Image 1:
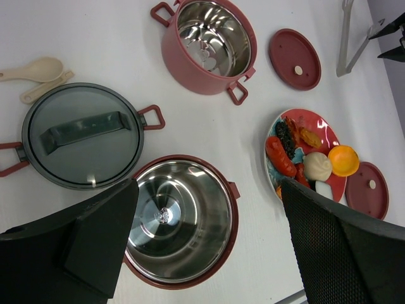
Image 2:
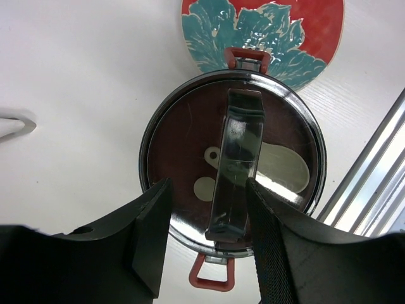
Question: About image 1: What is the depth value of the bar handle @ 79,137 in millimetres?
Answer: 288 mm, roughly.

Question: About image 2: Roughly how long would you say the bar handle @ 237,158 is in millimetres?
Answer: Probably 105 mm.

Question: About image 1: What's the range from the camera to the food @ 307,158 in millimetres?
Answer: Roughly 473 mm from the viewpoint.

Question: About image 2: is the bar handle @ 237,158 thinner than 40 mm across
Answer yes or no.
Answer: Yes

